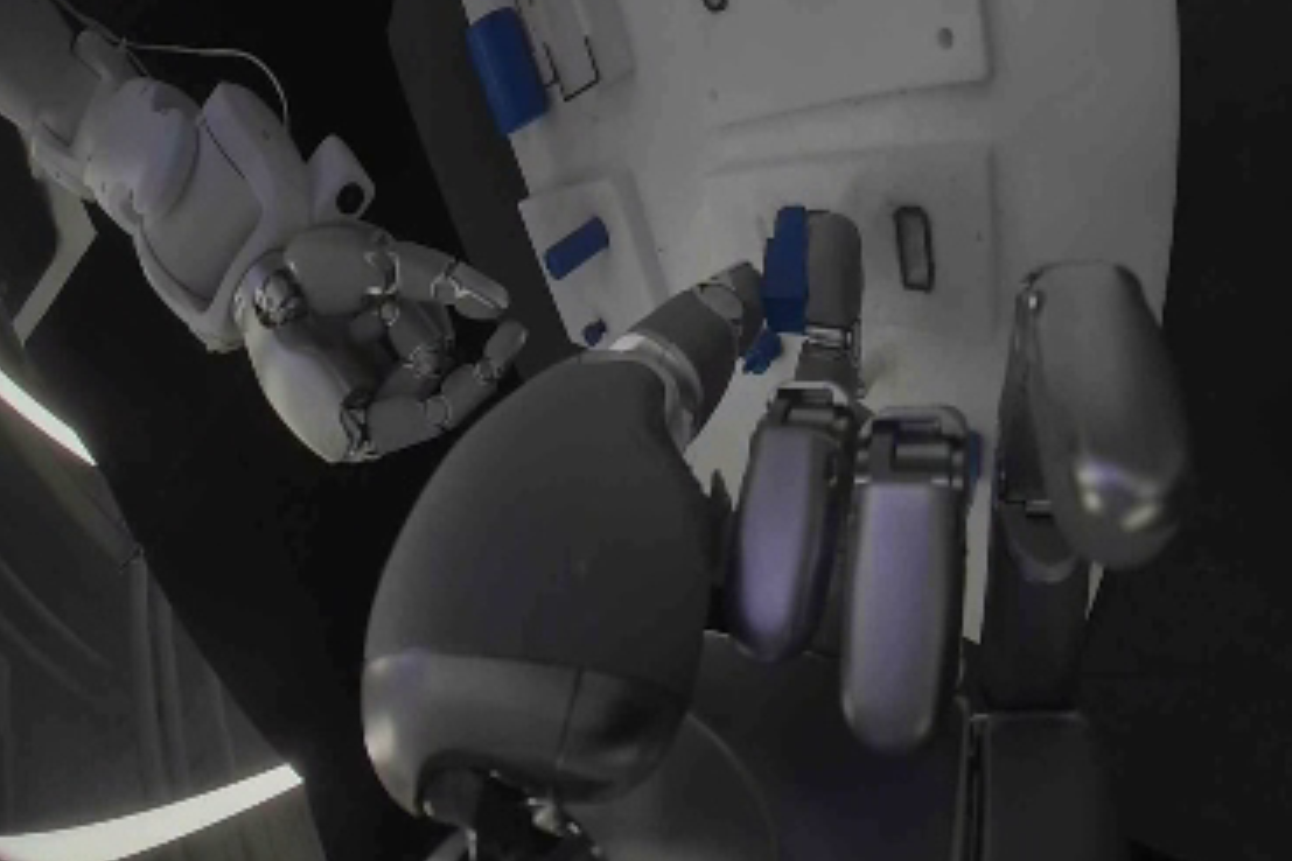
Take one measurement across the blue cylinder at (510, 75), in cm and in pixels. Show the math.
True size ≈ 5.8 cm
Endpoints: (489, 17), (528, 125)
Size in pixels = sqrt((528 - 489)^2 + (125 - 17)^2) = 115 px
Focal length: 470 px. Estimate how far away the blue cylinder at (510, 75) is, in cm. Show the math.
Distance = focal length * true size / size in pixels = 470 * 5.8 / 115 = 23.7 cm
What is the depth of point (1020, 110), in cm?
10.7
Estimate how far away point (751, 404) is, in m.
0.261
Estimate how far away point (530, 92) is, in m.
0.250
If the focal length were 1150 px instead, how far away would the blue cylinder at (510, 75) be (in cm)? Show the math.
Distance = focal length * true size / size in pixels = 1150 * 5.8 / 115 = 58.0 cm
